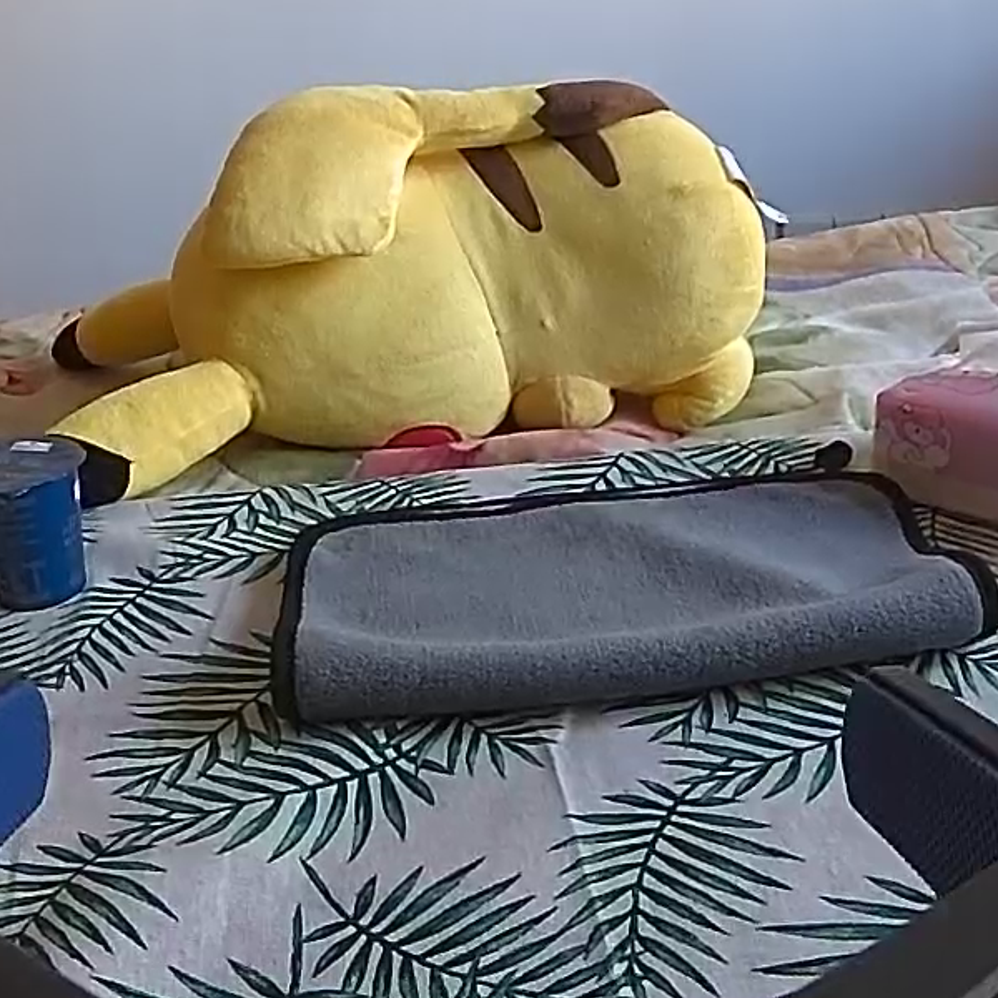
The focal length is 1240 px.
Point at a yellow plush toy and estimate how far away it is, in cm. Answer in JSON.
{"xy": [391, 256], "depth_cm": 71.5}
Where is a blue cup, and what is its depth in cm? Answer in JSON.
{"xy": [22, 513], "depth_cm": 52.0}
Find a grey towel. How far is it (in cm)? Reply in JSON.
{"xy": [687, 587], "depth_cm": 50.3}
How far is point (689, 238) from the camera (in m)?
0.74
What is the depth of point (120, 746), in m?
0.44
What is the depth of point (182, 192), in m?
1.70
